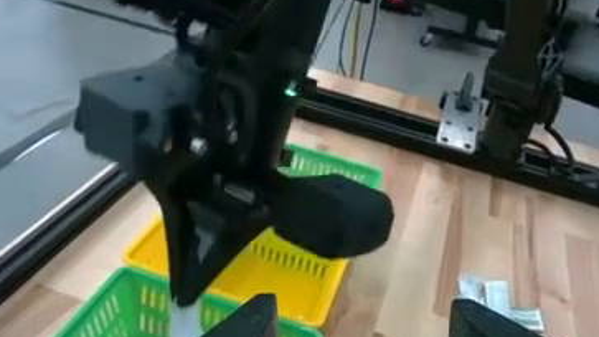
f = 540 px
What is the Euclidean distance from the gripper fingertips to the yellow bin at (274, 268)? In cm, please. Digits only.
38.4
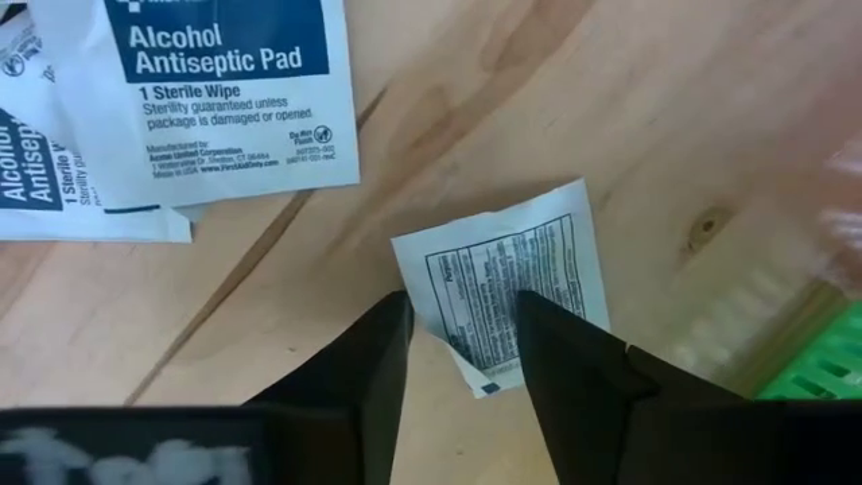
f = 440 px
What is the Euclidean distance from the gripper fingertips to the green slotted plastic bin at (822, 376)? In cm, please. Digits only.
11.0
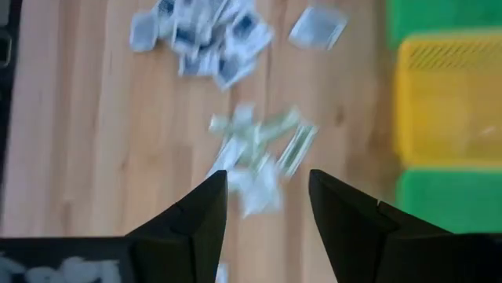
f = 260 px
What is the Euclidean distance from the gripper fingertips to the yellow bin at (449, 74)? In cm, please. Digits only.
26.7
